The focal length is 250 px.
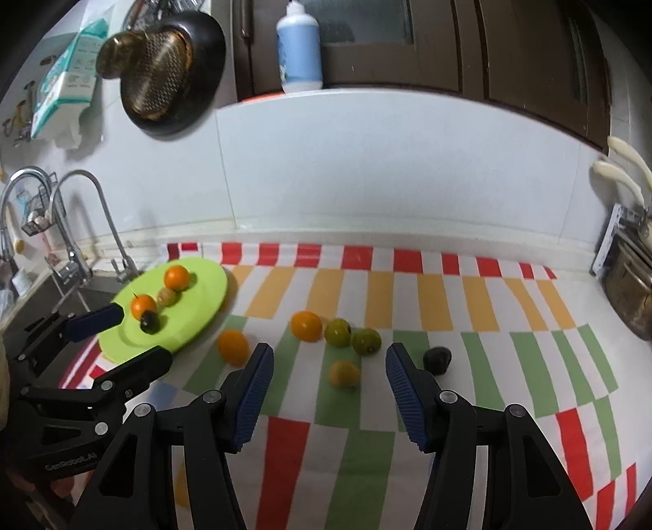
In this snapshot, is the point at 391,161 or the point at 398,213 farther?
the point at 398,213

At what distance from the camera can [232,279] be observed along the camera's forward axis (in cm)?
35.8

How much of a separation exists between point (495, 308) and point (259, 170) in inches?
15.13

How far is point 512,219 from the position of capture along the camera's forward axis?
1.057 feet

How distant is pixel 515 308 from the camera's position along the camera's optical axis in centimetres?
27.1

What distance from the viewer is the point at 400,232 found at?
35.8 cm

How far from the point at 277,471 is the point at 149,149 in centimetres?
51.1

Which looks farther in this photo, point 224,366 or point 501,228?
point 501,228

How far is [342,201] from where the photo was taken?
1.171 ft

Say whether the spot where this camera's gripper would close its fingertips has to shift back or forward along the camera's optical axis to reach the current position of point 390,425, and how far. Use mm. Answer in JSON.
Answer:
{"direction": "forward", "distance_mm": 51}

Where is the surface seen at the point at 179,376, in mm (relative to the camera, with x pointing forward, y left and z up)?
(220, 162, -103)

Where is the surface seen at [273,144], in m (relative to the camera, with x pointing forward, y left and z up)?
(0.315, 0.080, 0.193)

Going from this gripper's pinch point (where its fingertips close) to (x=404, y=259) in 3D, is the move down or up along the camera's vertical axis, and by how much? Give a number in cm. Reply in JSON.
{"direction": "up", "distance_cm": 6.7}

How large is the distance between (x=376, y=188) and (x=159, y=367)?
33.1cm

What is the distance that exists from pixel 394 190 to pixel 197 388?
350 millimetres

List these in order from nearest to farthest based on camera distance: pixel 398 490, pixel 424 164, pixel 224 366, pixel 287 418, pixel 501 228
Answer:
pixel 398 490 → pixel 287 418 → pixel 224 366 → pixel 424 164 → pixel 501 228

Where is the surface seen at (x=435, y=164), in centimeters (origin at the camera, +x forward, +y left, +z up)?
(30.0, -14.7, 16.1)

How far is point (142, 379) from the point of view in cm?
10.0

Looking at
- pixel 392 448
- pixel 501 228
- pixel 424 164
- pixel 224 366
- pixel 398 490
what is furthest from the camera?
pixel 501 228

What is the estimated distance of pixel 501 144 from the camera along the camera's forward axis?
257mm

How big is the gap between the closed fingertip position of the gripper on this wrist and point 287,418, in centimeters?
10.8

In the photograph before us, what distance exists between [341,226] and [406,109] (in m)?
0.198

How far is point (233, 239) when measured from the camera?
1.313 feet

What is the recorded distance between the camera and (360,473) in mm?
147

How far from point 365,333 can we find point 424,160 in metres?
0.245

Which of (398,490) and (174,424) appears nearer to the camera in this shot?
(174,424)

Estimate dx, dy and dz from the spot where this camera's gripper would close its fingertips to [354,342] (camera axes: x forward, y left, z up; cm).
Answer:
(10.7, -2.3, -2.3)
